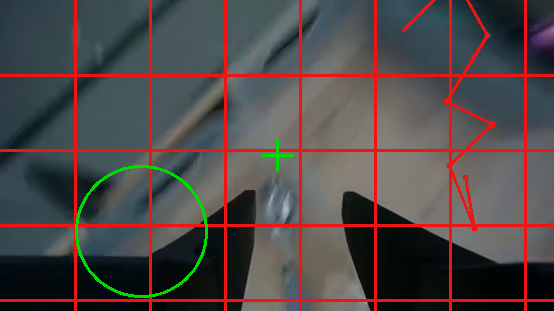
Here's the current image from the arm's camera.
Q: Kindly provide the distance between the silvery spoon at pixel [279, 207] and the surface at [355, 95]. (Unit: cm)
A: Roughly 12.2 cm.
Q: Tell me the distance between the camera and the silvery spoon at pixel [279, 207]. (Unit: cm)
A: Depth: 23.3 cm.
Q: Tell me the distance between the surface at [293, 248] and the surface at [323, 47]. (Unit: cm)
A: That's roughly 18.6 cm.
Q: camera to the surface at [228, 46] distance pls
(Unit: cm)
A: Looks like 27.9 cm.
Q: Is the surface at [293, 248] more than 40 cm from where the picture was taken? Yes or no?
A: No.
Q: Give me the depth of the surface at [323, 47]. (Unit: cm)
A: Roughly 26.9 cm from the viewpoint.
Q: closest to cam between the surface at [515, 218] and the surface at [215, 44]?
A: That would be the surface at [515, 218].
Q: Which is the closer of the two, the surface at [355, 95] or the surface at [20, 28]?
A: That would be the surface at [355, 95].
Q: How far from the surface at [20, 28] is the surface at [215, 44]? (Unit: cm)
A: Estimated: 23.2 cm.
